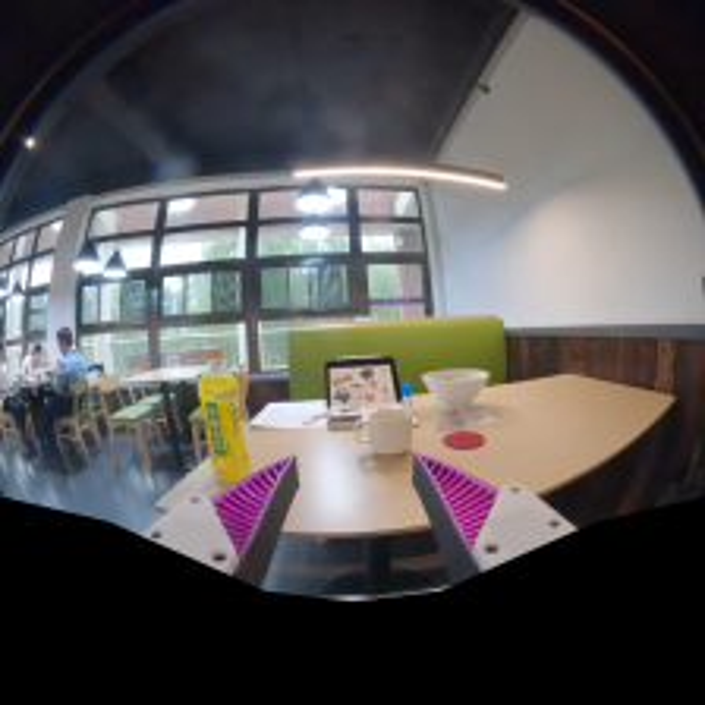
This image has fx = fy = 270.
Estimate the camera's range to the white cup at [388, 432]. 49.4 cm
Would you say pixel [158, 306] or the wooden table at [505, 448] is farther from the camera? pixel [158, 306]
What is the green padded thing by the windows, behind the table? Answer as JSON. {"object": "bench seat"}
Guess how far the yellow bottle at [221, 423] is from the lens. 39.6 cm
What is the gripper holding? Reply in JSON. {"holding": null}
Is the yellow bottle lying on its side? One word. No
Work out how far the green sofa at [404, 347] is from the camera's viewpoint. 156.2 cm
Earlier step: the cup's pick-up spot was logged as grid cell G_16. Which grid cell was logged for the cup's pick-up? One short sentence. The cup's pick-up spot was logged as grid cell G_16.
